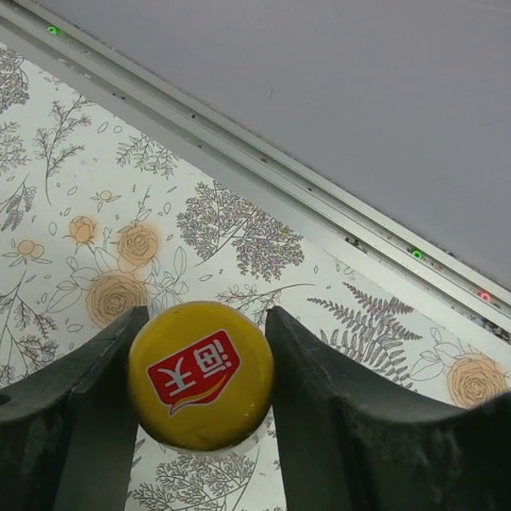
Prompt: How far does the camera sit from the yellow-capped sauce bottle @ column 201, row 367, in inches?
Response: 4 inches

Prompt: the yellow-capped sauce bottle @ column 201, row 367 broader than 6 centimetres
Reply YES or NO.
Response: NO

